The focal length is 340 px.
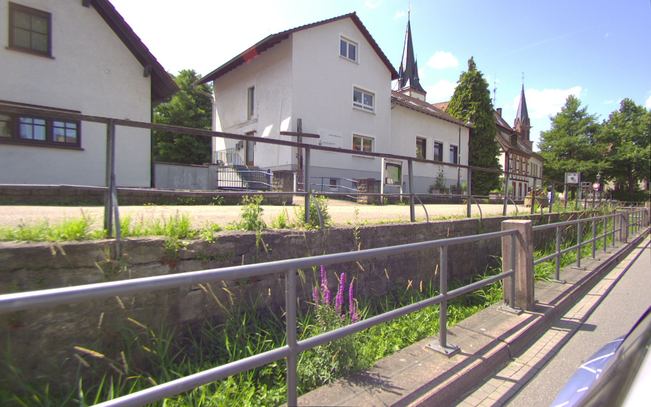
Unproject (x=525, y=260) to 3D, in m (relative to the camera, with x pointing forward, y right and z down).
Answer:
(6.63, 4.02, 1.16)

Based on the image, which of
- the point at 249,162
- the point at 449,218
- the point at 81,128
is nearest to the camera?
the point at 449,218

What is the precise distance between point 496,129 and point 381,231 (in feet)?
101

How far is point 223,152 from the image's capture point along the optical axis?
72.8 ft

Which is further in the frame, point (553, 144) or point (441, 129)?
point (553, 144)

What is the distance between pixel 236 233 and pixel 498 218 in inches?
227

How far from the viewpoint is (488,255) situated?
6.54 metres

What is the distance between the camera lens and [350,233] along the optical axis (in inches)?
161

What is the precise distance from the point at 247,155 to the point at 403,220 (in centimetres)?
1632

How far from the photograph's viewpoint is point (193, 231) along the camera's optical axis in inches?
129

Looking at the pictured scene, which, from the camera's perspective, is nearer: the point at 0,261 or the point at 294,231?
the point at 0,261

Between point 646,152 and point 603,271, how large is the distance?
51.3 m

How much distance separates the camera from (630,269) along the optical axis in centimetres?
751

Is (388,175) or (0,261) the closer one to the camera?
(0,261)

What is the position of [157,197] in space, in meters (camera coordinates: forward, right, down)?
(7.63, -3.71, -0.04)

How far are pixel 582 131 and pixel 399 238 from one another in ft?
188

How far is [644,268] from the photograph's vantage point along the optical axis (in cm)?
766

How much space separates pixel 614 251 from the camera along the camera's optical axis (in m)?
9.23

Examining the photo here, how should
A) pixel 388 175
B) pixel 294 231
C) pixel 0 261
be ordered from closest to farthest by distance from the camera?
1. pixel 0 261
2. pixel 294 231
3. pixel 388 175

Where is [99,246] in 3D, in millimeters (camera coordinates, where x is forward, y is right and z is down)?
(2507, -1647, 339)

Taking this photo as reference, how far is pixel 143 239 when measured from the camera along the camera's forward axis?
2.73 metres

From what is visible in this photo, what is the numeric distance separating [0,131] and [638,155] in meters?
60.4

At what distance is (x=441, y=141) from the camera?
2692cm
